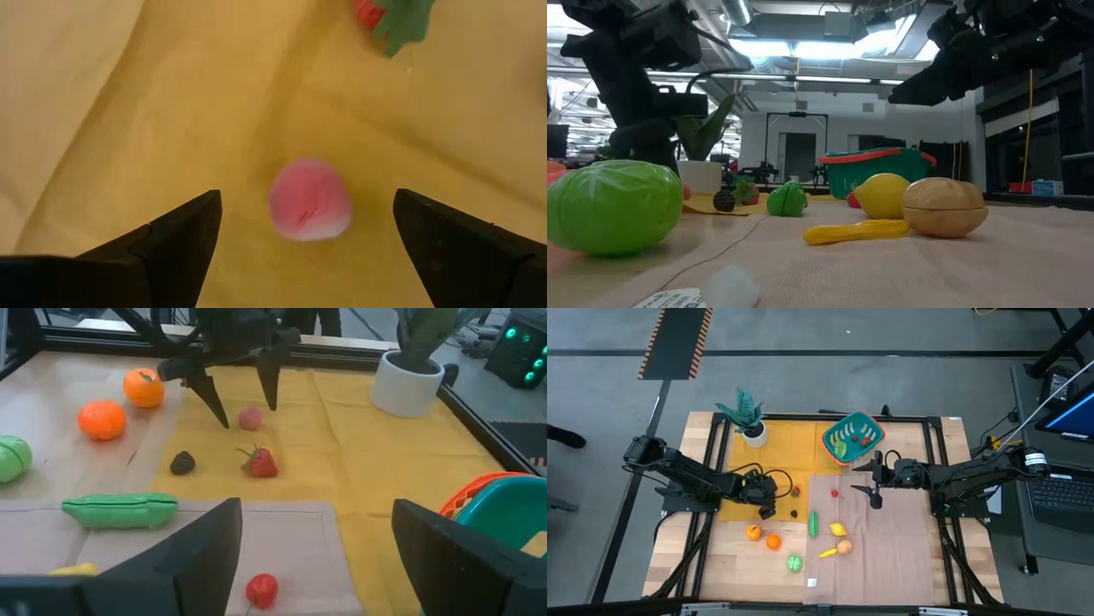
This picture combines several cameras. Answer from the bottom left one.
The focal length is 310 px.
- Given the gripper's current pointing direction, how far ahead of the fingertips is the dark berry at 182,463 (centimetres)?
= 22.6
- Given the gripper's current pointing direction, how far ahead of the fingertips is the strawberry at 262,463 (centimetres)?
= 23.0
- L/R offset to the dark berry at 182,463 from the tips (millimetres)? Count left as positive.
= 119
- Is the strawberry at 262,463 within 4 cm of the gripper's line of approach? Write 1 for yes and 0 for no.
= 0
